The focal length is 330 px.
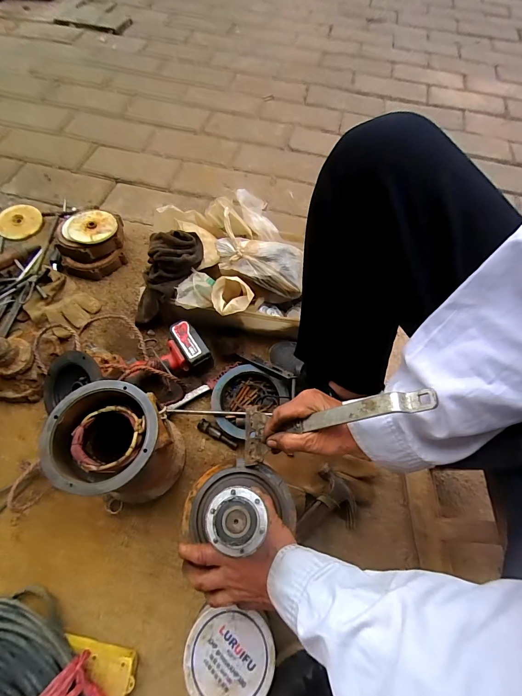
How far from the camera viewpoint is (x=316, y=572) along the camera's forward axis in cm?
31.9

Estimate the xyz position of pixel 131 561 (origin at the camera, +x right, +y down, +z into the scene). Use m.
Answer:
(-0.214, 0.353, 0.545)

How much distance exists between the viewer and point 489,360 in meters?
0.303

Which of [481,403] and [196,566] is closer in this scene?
[481,403]

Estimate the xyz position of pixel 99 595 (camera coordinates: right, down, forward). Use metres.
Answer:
(-0.255, 0.389, 0.518)

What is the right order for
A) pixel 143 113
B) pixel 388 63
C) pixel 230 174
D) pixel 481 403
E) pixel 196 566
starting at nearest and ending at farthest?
pixel 481 403
pixel 196 566
pixel 230 174
pixel 143 113
pixel 388 63

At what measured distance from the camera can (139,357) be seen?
0.708 meters

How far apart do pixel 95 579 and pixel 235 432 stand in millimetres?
316

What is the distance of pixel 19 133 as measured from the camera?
1.080m

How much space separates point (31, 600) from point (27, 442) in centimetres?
25.5

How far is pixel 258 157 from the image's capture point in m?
1.017

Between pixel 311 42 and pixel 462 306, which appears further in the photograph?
pixel 311 42

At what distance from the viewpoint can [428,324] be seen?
12.98 inches

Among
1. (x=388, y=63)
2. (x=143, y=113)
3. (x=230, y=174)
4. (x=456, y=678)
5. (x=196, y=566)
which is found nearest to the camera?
(x=456, y=678)

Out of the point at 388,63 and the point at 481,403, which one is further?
the point at 388,63

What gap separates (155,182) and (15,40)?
1.245 m

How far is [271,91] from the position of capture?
1.165 metres

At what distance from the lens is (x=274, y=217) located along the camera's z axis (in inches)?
35.85

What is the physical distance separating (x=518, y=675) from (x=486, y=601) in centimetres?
5.2

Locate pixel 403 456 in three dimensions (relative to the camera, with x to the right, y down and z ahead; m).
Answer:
(0.151, 0.115, 0.350)

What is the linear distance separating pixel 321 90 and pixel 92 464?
140.2 centimetres

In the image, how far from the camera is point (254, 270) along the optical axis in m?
0.640

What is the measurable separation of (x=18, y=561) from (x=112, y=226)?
0.673m
